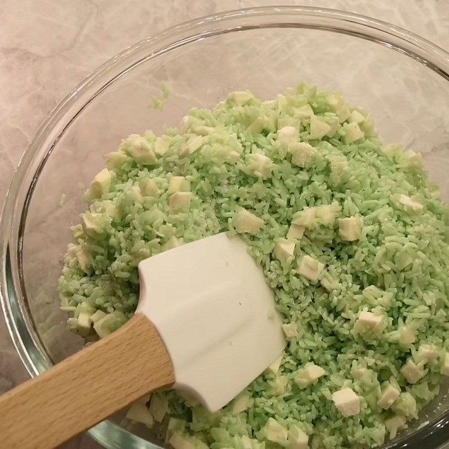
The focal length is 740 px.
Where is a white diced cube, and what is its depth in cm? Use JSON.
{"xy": [347, 402], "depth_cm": 26.5}
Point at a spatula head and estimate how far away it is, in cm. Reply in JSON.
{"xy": [211, 315], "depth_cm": 27.3}
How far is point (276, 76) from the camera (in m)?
0.35
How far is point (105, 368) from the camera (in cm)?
24.3
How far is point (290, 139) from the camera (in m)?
0.29
